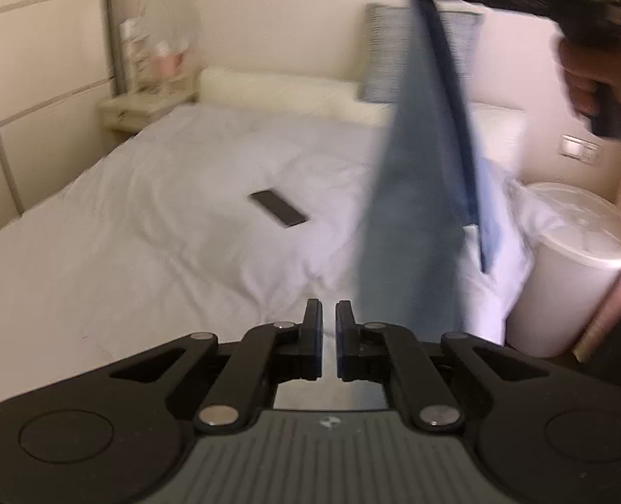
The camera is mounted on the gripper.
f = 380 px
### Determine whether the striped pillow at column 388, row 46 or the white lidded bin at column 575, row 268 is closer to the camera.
white lidded bin

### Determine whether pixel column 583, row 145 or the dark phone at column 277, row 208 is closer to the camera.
dark phone at column 277, row 208

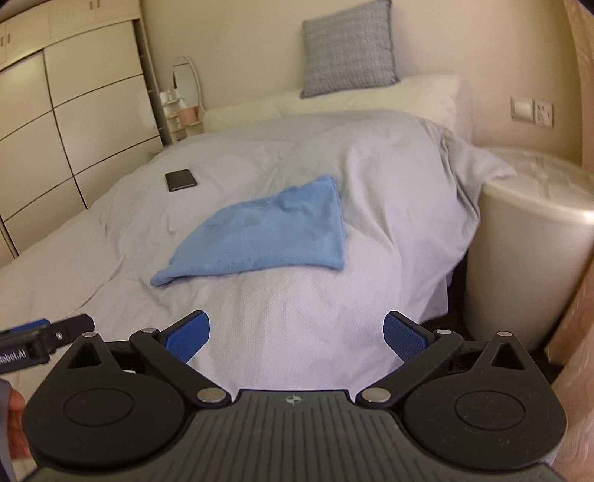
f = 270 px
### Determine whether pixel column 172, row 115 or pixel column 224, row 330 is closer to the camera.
pixel column 224, row 330

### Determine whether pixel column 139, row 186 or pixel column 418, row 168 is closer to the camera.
pixel column 418, row 168

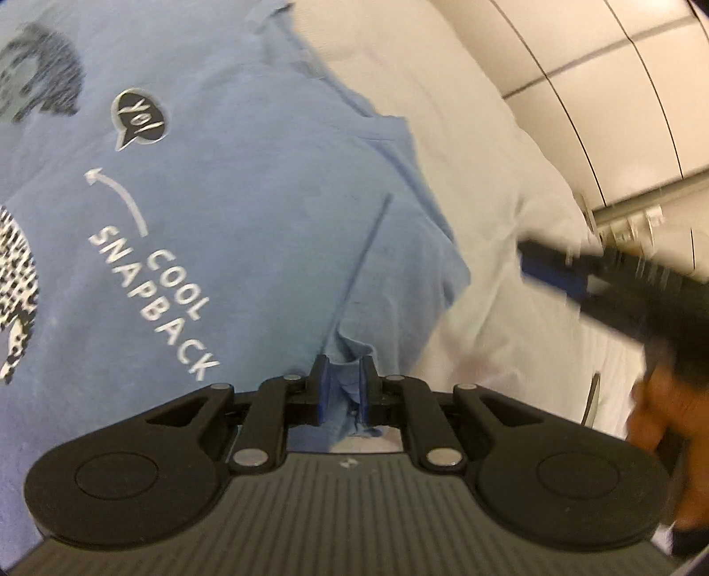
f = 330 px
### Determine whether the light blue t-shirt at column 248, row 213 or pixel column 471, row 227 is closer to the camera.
light blue t-shirt at column 248, row 213

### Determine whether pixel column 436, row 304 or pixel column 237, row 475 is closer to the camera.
pixel column 237, row 475

